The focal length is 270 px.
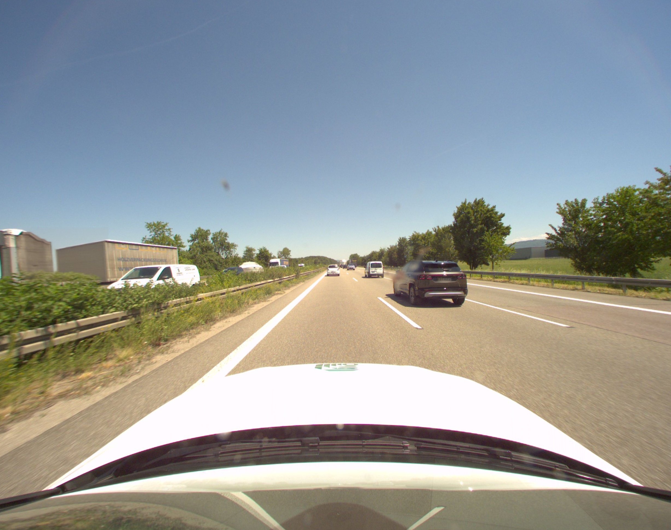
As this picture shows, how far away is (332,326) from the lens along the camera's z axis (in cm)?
662

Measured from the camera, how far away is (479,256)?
34405 millimetres

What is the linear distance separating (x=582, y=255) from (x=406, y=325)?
2085 cm

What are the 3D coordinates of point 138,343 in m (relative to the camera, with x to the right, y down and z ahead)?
(-3.57, 1.40, 4.77)

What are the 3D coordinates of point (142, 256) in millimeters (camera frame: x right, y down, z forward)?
(-15984, -716, 21768)

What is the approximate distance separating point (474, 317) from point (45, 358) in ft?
28.7

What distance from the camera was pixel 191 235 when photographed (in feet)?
177

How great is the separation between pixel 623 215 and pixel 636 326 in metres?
17.2

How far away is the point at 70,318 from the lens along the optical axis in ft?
13.8

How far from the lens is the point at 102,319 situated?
4.53 m

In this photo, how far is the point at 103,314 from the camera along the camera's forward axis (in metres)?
4.63

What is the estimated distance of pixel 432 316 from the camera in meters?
7.69

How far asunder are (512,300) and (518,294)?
2.49 m

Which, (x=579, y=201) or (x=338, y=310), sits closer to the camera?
(x=338, y=310)

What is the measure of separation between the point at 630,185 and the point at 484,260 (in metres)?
16.9

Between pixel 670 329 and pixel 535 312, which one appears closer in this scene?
pixel 670 329

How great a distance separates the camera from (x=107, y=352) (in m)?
4.22

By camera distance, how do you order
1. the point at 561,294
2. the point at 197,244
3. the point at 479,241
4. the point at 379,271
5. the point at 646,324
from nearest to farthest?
the point at 646,324, the point at 561,294, the point at 379,271, the point at 479,241, the point at 197,244

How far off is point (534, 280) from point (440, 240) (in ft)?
89.3

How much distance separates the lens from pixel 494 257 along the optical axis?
3246 centimetres

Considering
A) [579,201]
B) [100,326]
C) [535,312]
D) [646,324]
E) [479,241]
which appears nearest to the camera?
[100,326]

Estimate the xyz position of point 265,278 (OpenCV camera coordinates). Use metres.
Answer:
(-3.89, 0.75, 14.75)

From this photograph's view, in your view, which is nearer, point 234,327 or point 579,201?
point 234,327
